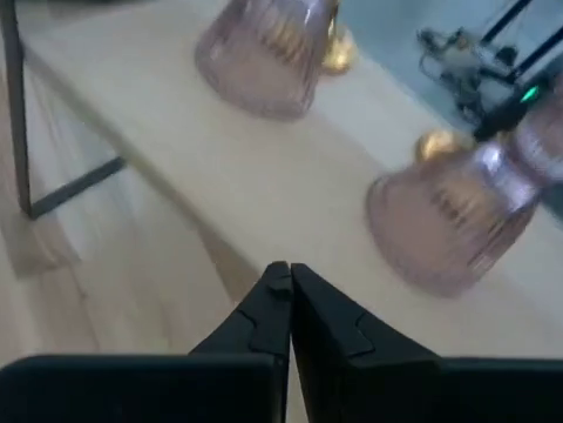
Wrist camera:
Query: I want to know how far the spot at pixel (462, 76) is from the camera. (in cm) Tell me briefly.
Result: About 304.3 cm from the camera.
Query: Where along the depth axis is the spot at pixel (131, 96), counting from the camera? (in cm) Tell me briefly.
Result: 16.6 cm or so.
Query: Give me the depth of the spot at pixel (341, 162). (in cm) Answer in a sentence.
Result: The camera is 20.3 cm from the spot at pixel (341, 162).
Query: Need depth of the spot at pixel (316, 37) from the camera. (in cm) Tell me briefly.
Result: Roughly 18.4 cm.
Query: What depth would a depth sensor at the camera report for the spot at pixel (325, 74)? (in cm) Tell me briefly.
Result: Somewhere near 23.9 cm.
